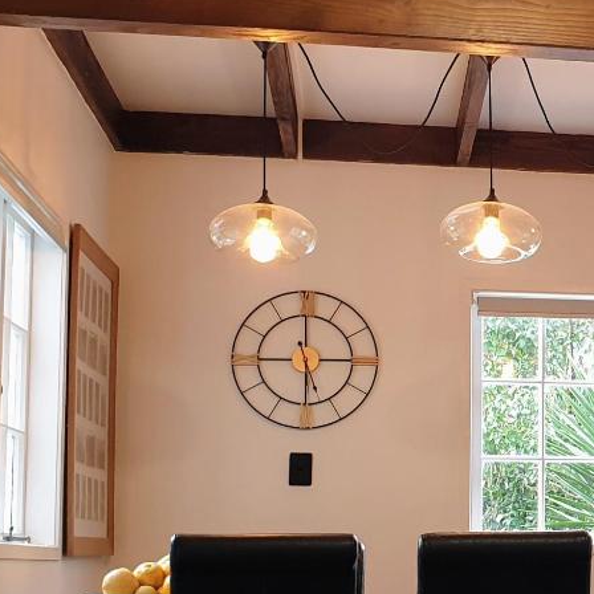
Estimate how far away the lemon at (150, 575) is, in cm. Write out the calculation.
Edges: (134, 574), (167, 574)
Real size ~ 8.3 cm
Apparent size = 167 - 134 = 33 px
Focal length ~ 1080 px
Depth = focal length * real size / apparent size = 1080 * 8.3 / 33 = 271.6 cm
